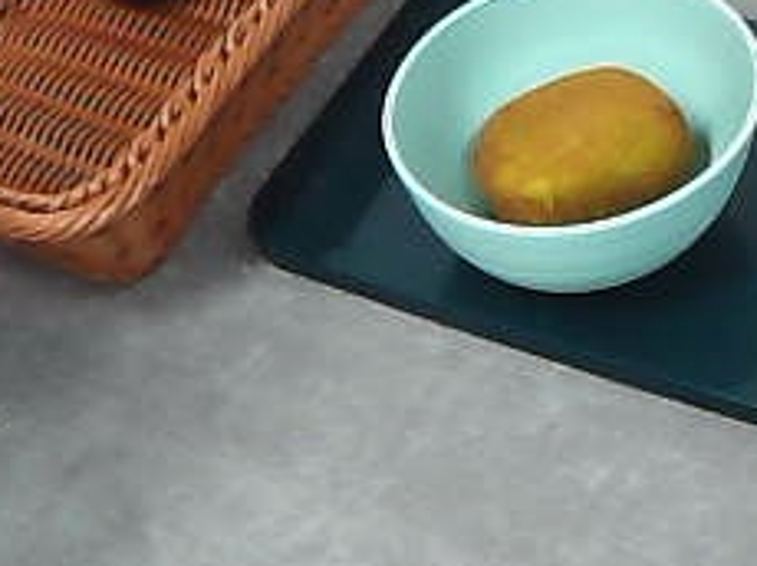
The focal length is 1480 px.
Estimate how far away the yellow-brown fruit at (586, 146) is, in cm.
46.2
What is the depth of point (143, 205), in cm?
50.0
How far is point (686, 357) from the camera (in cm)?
47.0
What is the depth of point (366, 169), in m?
0.547
